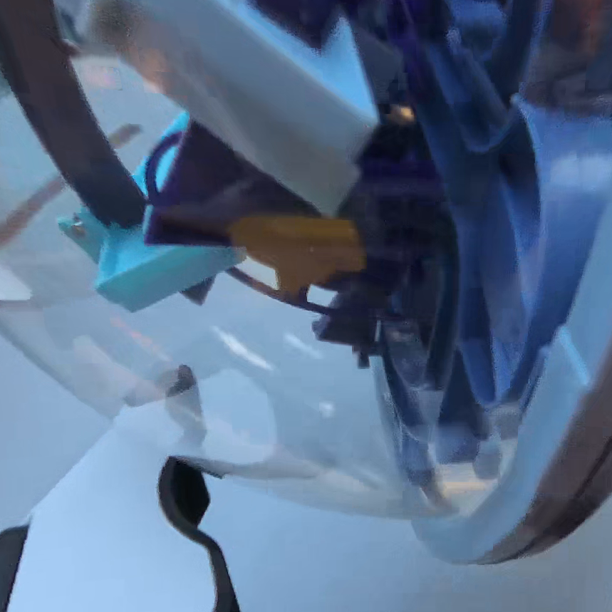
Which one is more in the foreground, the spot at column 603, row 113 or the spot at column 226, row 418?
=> spot at column 603, row 113
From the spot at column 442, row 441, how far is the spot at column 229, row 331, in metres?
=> 0.027
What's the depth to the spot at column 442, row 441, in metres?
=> 0.065
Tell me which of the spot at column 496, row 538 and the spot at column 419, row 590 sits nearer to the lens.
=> spot at column 496, row 538
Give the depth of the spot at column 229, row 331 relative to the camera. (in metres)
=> 0.069
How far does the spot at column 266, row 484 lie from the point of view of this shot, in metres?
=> 0.087
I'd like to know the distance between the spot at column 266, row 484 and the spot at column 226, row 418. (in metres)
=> 0.016
